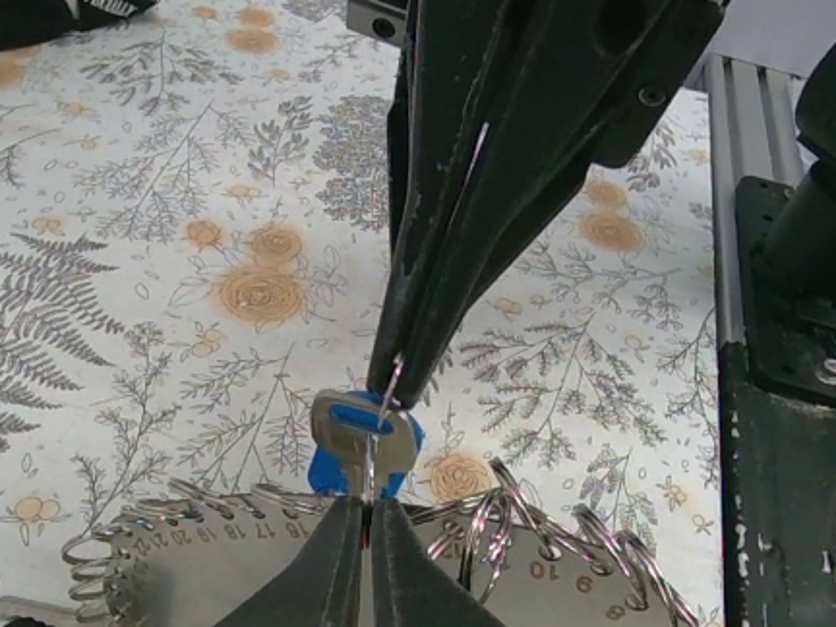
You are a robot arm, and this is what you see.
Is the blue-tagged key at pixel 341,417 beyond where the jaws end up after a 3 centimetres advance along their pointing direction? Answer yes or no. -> no
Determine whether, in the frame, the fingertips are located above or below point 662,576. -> above
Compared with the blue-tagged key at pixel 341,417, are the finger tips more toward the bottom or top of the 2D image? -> bottom
